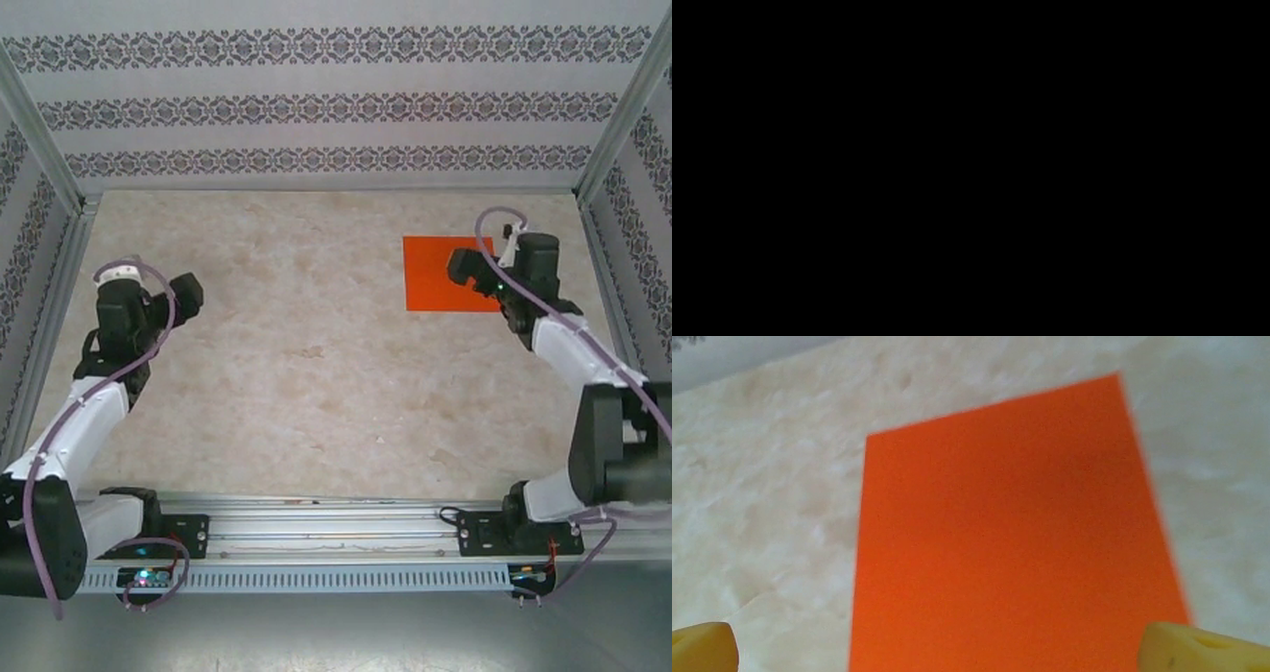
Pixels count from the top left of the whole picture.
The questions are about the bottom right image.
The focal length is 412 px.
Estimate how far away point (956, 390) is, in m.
0.33
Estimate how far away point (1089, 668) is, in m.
0.21
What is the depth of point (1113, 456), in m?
0.26
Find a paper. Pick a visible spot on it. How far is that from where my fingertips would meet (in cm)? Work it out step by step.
Where the fingertips would meet: at (938, 643), depth ≈ 9.3 cm
Paper: at (1009, 548), depth ≈ 25.4 cm
Ahead = object depth − fingertip depth = 25.4 − 9.3 = 16.1 cm
Right of the fingertips ≈ 4.5 cm
Down from the fingertips ≈ 0.2 cm
Total distance = √(ahead² + right² + down²) = √(16.1² + 4.5² + 0.2²) = 16.7 cm
